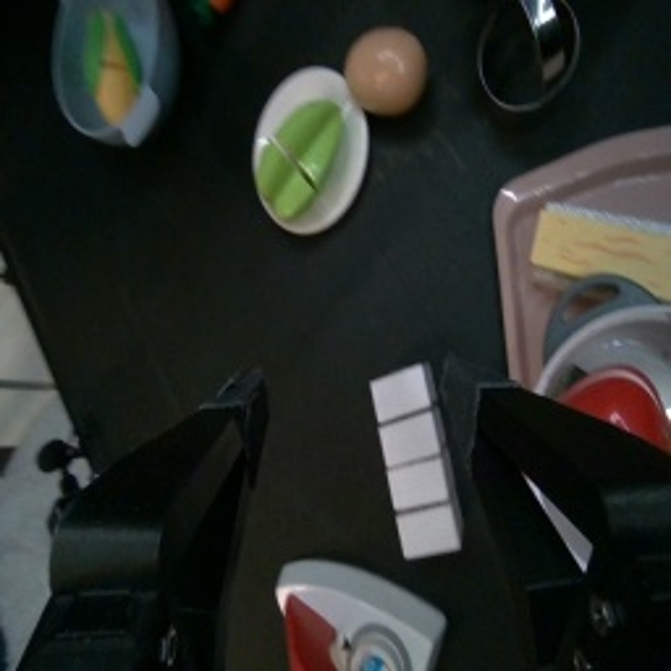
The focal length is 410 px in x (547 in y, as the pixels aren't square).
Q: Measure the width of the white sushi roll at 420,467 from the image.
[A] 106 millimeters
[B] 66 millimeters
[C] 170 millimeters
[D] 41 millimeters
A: D
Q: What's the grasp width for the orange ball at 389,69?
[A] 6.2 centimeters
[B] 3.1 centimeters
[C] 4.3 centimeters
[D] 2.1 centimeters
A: A
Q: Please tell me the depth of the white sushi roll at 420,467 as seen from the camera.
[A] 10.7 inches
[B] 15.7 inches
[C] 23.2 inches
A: A
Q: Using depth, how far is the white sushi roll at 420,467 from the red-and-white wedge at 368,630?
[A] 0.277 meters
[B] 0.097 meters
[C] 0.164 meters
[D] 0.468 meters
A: B
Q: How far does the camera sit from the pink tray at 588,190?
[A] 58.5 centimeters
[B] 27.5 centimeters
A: B
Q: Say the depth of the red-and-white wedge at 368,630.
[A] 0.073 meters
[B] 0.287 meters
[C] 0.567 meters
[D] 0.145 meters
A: B
